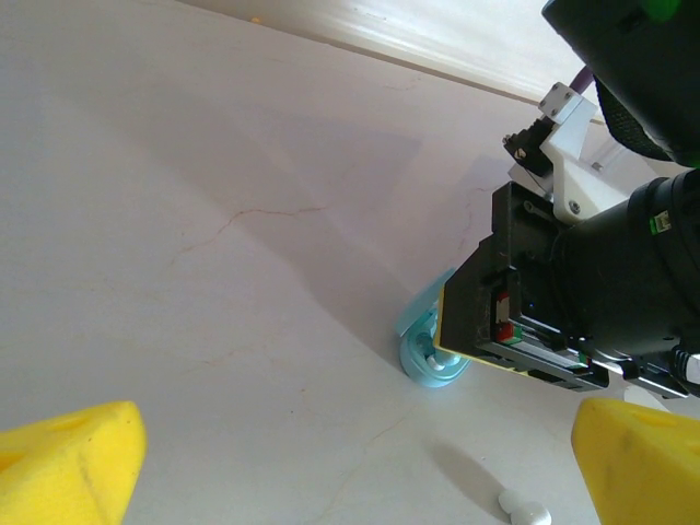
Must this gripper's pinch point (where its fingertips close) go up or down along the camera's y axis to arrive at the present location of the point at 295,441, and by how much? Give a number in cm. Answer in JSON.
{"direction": "down", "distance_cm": 5.3}

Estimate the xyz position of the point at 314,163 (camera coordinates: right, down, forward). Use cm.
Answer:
(-3.0, -8.1, 35.7)

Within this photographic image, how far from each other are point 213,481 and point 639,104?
207mm

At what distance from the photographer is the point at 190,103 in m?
0.343

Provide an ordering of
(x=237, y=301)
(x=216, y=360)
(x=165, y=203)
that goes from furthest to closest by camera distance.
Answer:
1. (x=165, y=203)
2. (x=237, y=301)
3. (x=216, y=360)

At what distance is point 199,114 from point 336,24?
0.299 metres

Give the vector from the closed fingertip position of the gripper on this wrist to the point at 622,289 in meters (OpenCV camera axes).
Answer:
(0.089, -0.026, 0.049)

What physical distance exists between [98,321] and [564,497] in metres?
0.276

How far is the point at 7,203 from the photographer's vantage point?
229mm

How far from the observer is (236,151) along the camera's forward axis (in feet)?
1.077

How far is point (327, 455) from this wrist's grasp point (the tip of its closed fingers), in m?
0.134

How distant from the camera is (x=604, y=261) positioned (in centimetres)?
14.8

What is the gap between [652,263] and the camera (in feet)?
0.441

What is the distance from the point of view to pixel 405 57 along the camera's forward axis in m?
0.603

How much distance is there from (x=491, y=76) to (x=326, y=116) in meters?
0.381

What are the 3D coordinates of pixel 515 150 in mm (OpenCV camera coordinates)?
(87, -58, 225)

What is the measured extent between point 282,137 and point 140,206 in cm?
14.2

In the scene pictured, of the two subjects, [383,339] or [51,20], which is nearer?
[383,339]

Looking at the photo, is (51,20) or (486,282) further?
(51,20)

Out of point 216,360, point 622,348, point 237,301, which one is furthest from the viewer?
point 237,301

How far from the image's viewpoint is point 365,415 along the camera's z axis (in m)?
0.234

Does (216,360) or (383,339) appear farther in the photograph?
(383,339)

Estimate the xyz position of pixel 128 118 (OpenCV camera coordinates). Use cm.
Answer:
(-15.9, -10.2, 30.5)

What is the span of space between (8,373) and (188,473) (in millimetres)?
88

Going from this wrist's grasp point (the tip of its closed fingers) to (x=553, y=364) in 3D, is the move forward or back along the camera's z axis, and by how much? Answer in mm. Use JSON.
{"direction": "forward", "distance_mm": 70}

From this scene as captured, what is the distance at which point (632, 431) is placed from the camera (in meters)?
0.075

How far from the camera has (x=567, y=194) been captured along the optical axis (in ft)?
0.596
